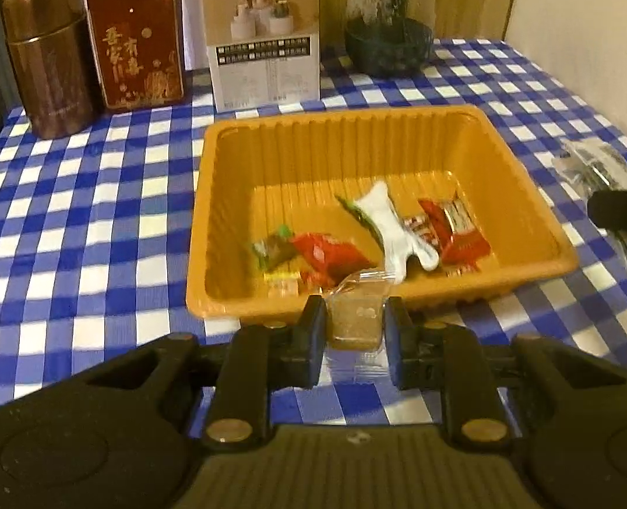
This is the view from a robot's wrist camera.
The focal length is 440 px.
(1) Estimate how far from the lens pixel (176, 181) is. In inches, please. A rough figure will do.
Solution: Roughly 17 inches
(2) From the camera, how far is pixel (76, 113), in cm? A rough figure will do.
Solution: Roughly 46 centimeters
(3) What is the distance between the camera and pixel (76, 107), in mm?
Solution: Roughly 461 millimeters
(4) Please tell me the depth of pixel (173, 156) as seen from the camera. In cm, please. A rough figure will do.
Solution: Roughly 45 centimeters
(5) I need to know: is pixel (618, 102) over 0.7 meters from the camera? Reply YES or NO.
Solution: NO
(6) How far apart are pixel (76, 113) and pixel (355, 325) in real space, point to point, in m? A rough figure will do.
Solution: Roughly 0.49 meters
